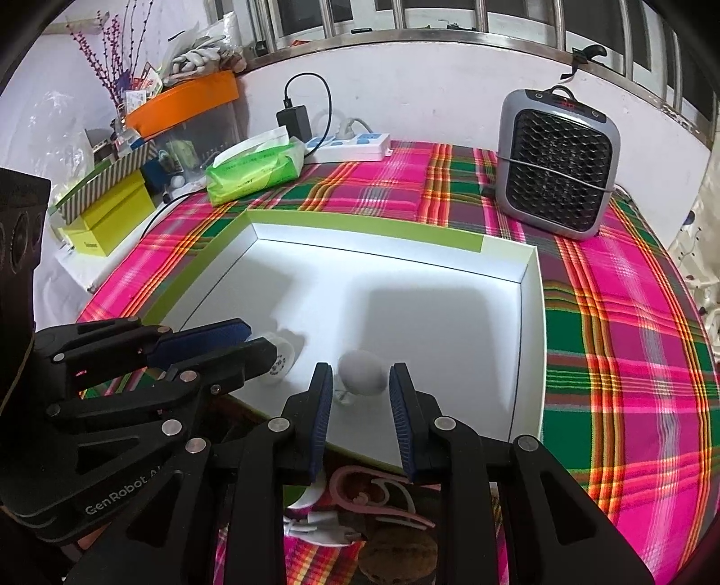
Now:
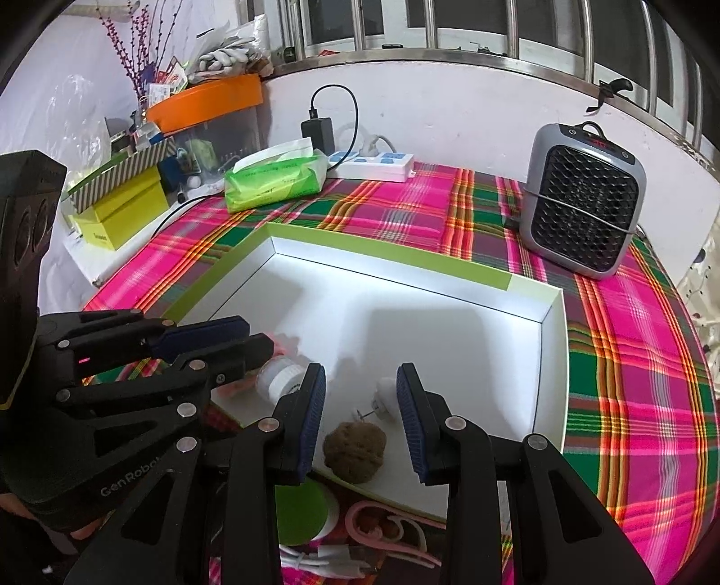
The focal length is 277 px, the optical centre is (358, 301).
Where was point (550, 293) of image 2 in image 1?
[525, 252]
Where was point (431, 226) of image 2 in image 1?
[408, 199]
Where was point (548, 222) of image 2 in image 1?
[522, 185]
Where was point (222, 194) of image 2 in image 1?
[205, 189]
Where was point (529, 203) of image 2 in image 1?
[502, 168]
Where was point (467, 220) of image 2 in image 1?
[444, 191]
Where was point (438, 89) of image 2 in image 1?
[410, 68]
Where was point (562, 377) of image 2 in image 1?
[539, 331]
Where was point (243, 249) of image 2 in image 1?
[224, 238]
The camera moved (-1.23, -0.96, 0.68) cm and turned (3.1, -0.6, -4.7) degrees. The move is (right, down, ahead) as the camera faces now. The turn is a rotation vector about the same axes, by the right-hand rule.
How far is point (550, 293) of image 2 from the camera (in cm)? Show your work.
Same point in image 1: (525, 252)
Lens distortion: too large to triangulate
Depth by eye ≈ 15.0 cm
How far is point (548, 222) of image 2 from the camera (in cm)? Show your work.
Same point in image 1: (522, 185)
Lens distortion: too large to triangulate
Depth by eye ≈ 19.6 cm
